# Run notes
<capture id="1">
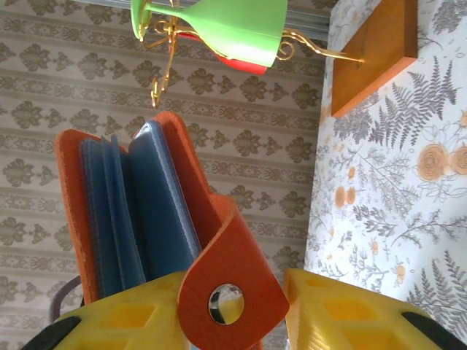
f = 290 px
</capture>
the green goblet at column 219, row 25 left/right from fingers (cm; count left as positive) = +1.8
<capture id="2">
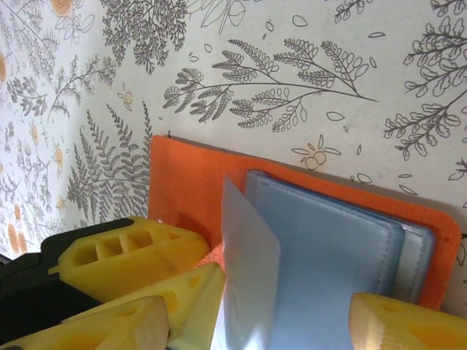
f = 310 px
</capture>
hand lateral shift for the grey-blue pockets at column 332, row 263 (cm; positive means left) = -2.6
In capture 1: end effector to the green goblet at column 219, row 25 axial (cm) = 29.6
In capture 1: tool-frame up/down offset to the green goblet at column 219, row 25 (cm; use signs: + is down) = -8.9
